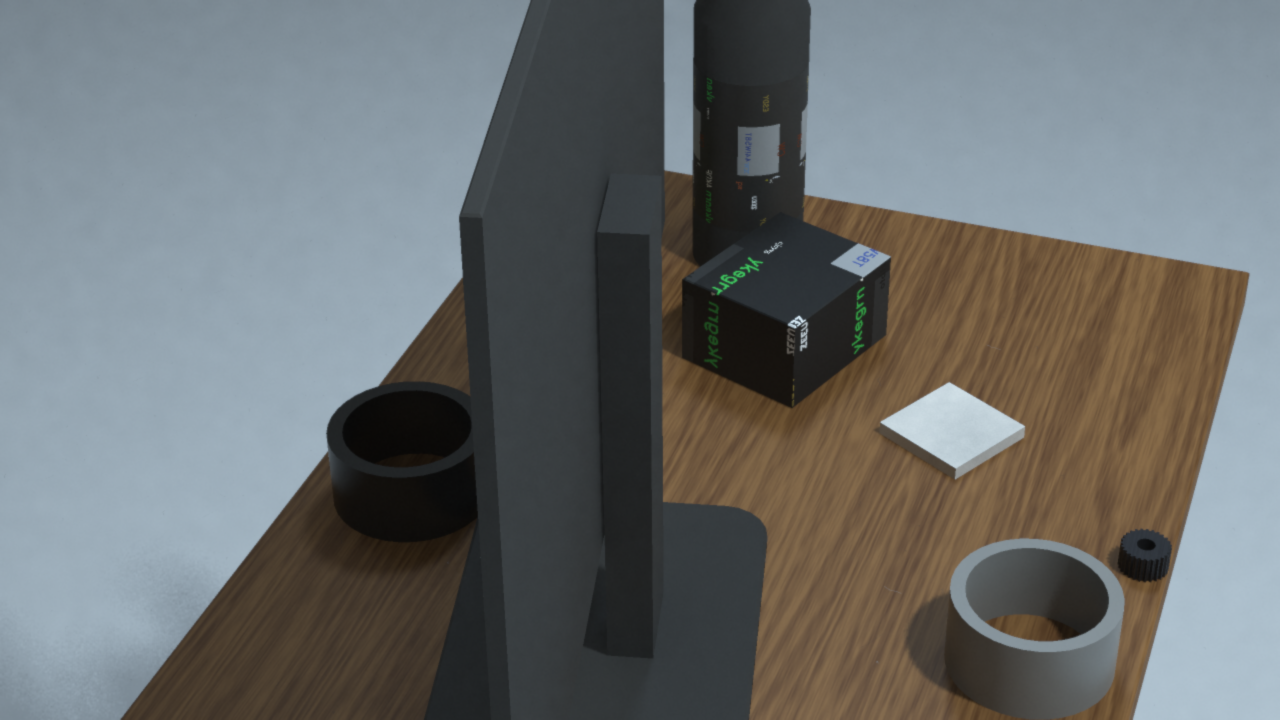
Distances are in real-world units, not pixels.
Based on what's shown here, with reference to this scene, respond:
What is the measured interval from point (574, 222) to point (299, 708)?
360 mm

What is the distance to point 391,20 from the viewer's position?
3868 millimetres

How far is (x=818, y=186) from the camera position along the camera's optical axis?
11.205 ft

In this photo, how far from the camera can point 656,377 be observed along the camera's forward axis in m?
1.184

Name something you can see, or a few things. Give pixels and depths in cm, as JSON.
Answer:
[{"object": "box", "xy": [785, 308], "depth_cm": 144.2}]

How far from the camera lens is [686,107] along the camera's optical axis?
3615 mm

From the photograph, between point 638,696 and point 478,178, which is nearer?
point 478,178

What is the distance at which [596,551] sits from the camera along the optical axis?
119.3 centimetres

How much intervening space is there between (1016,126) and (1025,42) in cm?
28.1

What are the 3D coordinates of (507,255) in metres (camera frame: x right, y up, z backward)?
(-0.048, 0.038, -0.846)

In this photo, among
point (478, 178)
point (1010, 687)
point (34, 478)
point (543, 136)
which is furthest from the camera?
point (34, 478)

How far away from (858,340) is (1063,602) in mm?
274

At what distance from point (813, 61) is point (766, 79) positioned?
2.270 metres

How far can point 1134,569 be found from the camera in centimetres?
131.9

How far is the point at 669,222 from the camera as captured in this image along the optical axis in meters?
1.645

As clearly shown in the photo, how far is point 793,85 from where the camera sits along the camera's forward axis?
1507 mm

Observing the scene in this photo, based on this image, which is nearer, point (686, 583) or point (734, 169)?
point (686, 583)

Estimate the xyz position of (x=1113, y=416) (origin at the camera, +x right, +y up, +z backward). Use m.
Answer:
(0.295, -0.035, -1.451)
